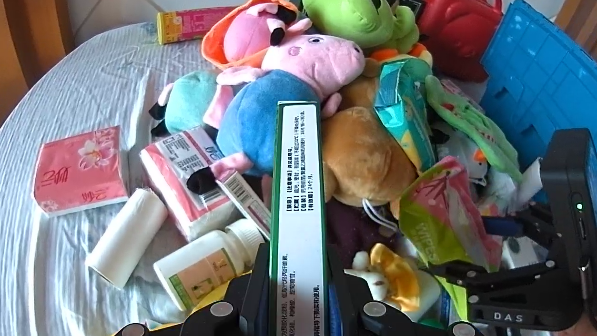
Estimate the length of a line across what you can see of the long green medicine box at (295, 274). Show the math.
Physical size ≈ 2.0 cm
Endpoints: (269, 275), (329, 274)
Size in pixels = √((329 − 269)² + (275 − 274)²) = 60 px
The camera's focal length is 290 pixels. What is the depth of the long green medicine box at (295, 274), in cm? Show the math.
Depth = focal length × physical size / size in pixels = 290 × 2.0 / 60 = 9.7 cm
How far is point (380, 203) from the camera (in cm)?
29.9
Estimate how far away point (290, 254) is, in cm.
9.8
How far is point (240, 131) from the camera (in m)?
0.264
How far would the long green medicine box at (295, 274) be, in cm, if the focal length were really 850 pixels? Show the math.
Depth = focal length × physical size / size in pixels = 850 × 2.0 / 60 = 28.3 cm
